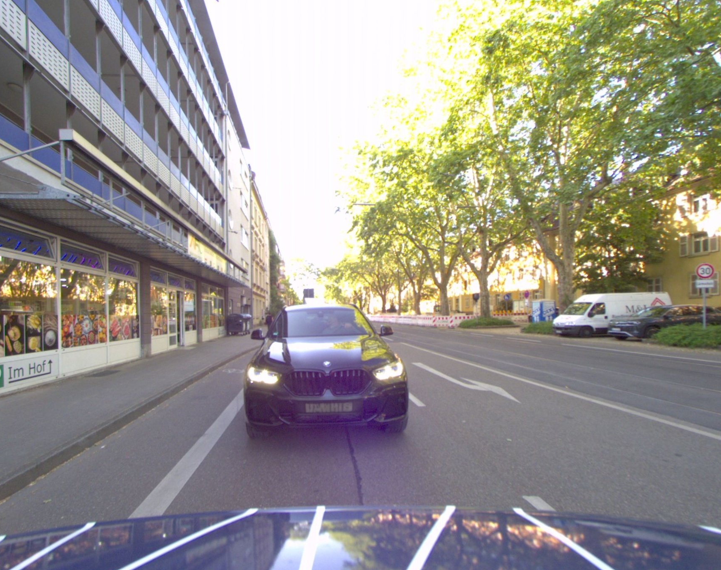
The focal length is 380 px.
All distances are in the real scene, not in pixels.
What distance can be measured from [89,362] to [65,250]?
8.62ft

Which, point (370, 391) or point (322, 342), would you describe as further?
point (322, 342)

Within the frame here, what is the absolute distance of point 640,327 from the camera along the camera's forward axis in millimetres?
18454

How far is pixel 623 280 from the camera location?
31.9m

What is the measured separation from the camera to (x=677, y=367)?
433 inches

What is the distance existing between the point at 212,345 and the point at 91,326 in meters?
9.13

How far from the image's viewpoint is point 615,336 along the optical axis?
759 inches

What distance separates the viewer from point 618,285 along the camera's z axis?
3161 centimetres

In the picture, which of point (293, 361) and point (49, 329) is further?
point (49, 329)

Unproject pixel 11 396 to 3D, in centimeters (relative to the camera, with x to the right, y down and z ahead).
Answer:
(-604, 190, 587)

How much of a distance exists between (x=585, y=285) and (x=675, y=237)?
6644mm

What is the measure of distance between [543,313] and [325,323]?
27.8 metres

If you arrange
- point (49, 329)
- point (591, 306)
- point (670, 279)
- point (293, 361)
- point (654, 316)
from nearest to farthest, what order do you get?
point (293, 361) → point (49, 329) → point (654, 316) → point (591, 306) → point (670, 279)

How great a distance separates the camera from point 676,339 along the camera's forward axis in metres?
16.4

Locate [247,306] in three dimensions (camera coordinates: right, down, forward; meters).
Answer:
(-10.66, 2.06, 34.65)

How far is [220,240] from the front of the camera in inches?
947

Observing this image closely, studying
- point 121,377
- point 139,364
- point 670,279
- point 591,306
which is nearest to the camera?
point 121,377

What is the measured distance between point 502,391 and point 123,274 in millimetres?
10309

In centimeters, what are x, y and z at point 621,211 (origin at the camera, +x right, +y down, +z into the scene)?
(1956, -538, 3207)

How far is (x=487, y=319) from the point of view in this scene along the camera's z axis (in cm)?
3497

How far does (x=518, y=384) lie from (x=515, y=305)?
4037cm

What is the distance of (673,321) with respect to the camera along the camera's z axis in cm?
1865

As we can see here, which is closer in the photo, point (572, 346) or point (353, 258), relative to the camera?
point (572, 346)
